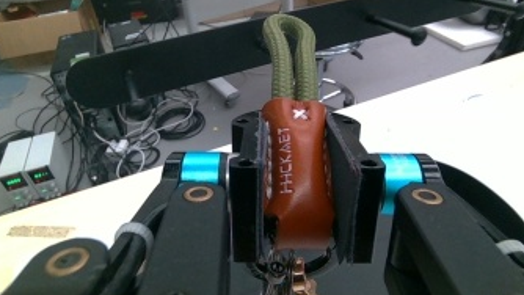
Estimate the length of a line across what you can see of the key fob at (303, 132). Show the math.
True size ≈ 1.6 cm
Endpoints: (269, 133), (325, 132)
Size in the image = √((325 - 269)² + (133 - 132)²) = 56 px
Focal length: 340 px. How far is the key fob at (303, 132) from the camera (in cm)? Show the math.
Distance = focal length · true size / size in the image = 340 · 1.6 / 56 = 9.7 cm
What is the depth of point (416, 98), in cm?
47.9
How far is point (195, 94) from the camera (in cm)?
180.4
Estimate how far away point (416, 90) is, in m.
0.495
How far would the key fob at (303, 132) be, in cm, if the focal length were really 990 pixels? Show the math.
Distance = focal length · true size / size in the image = 990 · 1.6 / 56 = 28.3 cm
